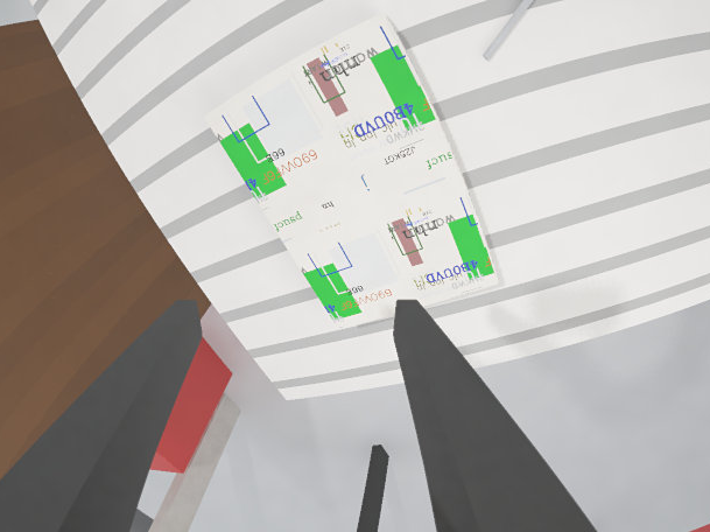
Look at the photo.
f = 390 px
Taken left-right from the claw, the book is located 3.2 centimetres to the right.
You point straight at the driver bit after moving 12.0 centimetres to the right and 12.8 centimetres up.
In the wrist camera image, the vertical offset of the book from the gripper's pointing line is 2.6 centimetres up.
